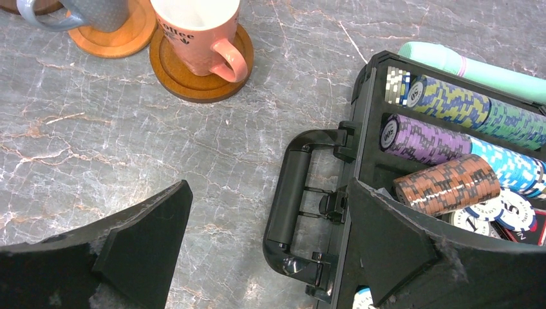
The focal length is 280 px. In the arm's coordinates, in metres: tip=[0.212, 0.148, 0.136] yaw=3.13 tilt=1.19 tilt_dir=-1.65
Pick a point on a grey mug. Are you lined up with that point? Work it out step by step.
Grey mug: pixel (103, 14)
Going straight down, the gripper lands at: (251, 210)
Offset right in the image ≈ -0.148 m
Offset up in the image ≈ 0.180 m
Image right, in the arm's axes = (cos(yaw), sin(yaw)) = (cos(3.13), sin(3.13)) = (-1.000, 0.012)
Image up, in the arm's axes = (-sin(yaw), cos(yaw)) = (-0.012, -1.000)
Move = offset right × image right + offset up × image up = -0.148 × (-1.000, 0.012) + 0.180 × (-0.012, -1.000) = (0.146, -0.182) m
Target = tip + move = (0.212, 0.148) + (0.146, -0.182) = (0.358, -0.034) m
Length of the move = √(0.146² + (-0.182)²) = 0.233 m
Lined up (within 0.02 m)? 0.233 ≥ 0.02, so no
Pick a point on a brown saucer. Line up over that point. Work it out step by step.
Brown saucer: pixel (199, 89)
Going straight down, the gripper lands at: (251, 210)
Offset right in the image ≈ -0.055 m
Offset up in the image ≈ 0.121 m
Image right, in the arm's axes = (cos(yaw), sin(yaw)) = (cos(3.13), sin(3.13)) = (-1.000, 0.012)
Image up, in the arm's axes = (-sin(yaw), cos(yaw)) = (-0.012, -1.000)
Move = offset right × image right + offset up × image up = -0.055 × (-1.000, 0.012) + 0.121 × (-0.012, -1.000) = (0.054, -0.122) m
Target = tip + move = (0.212, 0.148) + (0.054, -0.122) = (0.266, 0.026) m
Length of the move = √(0.054² + (-0.122)²) = 0.133 m
Lined up before the move (within 0.02 m)? 0.133 ≥ 0.02, so no
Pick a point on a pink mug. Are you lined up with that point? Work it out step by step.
Pink mug: pixel (197, 22)
Going straight down, the gripper lands at: (251, 210)
Offset right in the image ≈ -0.049 m
Offset up in the image ≈ 0.128 m
Image right, in the arm's axes = (cos(yaw), sin(yaw)) = (cos(3.13), sin(3.13)) = (-1.000, 0.012)
Image up, in the arm's axes = (-sin(yaw), cos(yaw)) = (-0.012, -1.000)
Move = offset right × image right + offset up × image up = -0.049 × (-1.000, 0.012) + 0.128 × (-0.012, -1.000) = (0.047, -0.129) m
Target = tip + move = (0.212, 0.148) + (0.047, -0.129) = (0.259, 0.019) m
Length of the move = √(0.047² + (-0.129)²) = 0.137 m
Lined up (within 0.02 m)? 0.137 ≥ 0.02, so no
